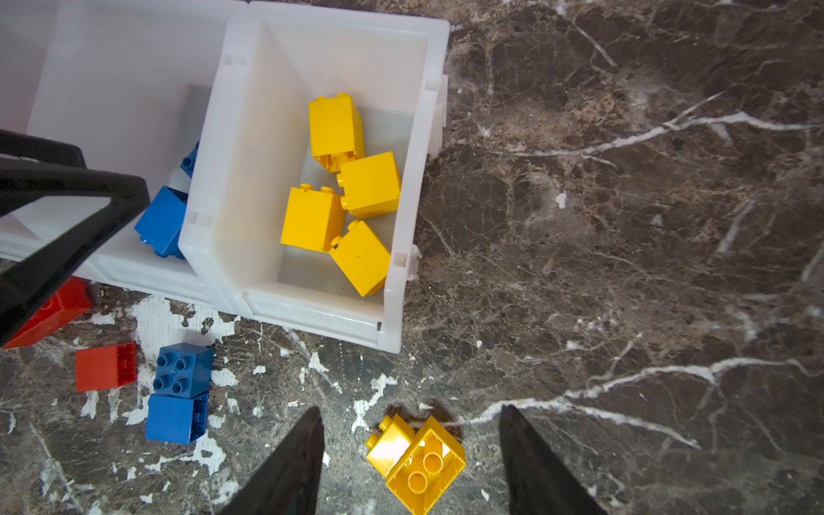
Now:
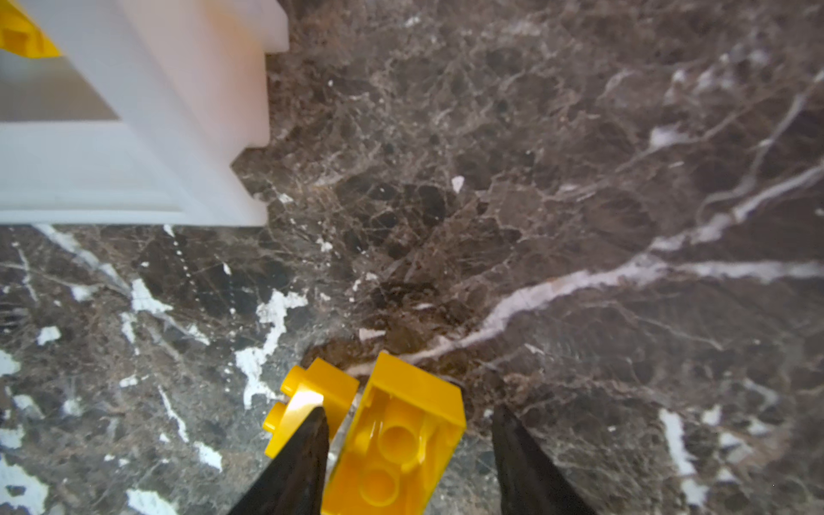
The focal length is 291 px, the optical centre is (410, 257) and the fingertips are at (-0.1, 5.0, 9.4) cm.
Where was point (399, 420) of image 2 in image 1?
[435, 451]
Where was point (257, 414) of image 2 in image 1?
[357, 438]
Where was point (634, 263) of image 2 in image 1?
[556, 400]
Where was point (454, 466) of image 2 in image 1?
[456, 491]
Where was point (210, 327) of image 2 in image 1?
[345, 384]
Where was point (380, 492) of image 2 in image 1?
[418, 486]
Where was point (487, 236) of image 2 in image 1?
[489, 371]
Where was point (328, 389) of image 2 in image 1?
[405, 430]
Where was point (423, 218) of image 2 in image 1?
[460, 355]
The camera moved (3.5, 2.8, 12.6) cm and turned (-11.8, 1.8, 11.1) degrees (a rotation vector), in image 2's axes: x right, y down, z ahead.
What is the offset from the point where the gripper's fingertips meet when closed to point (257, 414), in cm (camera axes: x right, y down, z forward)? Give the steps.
Same point in image 1: (357, 438)
Lens distortion: small
With the camera's turn undone = (357, 438) rotated by (11.8, -1.8, -11.1) degrees = (380, 371)
Disparity in x = 380 − 257 = 123 px
Pixels from centre = 380 − 410 = -30 px
Depth = (focal length × move right − pixels from centre × move ahead) / disparity = (291 × 3.5 − (-30) × 12.6) / 123 = (1018.5 − (-378)) / 123 = 1396.5 / 123 = 11.4 cm
Right of the camera ≈ -6.0 cm
Down from the camera ≈ 5.8 cm
Offset = (right, down, depth) − fingertips = (-6.0, 5.8, 11.4) − (-0.1, 5.0, 9.4) = (-5.9, 0.8, 2.0) cm
Between the fingers? no
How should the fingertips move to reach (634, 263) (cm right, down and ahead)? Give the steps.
Same point in image 1: (556, 400)
Lens distortion: small
With the camera's turn undone = (556, 400) rotated by (11.8, -1.8, -11.1) degrees = (553, 304)
Disparity in x = 553 − 634 = -81 px
Pixels from centre = 553 − 410 = 143 px
Depth = (focal length × move right − pixels from centre × move ahead) / disparity = (291 × 3.5 − 143 × 12.6) / (-81) = (1018.5 − 1801.8) / (-81) = -783.3 / (-81) = 9.7 cm
Right of the camera = (x − centre x) × depth / focal length = (634 − 410) × 9.7 / 291 = 7.5 cm
Down from the camera = (y − centre y) × depth / focal length = (263 − 257) × 9.7 / 291 = 0.2 cm
Offset = (right, down, depth) − fingertips = (7.5, 0.2, 9.7) − (-0.1, 5.0, 9.4) = (7.6, -4.8, 0.3) cm
Between the fingers? no
